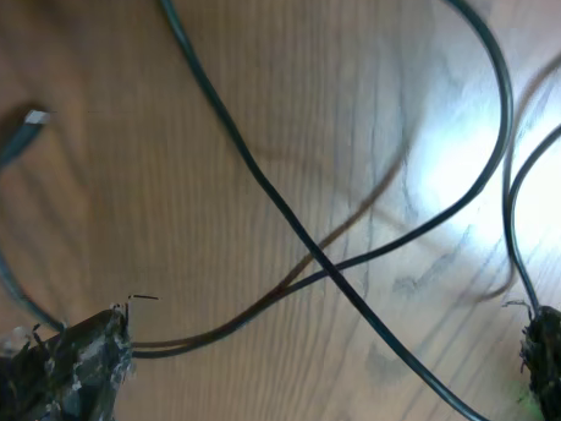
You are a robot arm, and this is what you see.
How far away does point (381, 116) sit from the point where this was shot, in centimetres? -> 20.0 cm
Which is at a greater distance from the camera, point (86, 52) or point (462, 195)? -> point (462, 195)
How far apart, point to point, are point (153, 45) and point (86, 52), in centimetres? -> 3.1 cm
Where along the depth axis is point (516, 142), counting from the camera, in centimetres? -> 20.5 cm
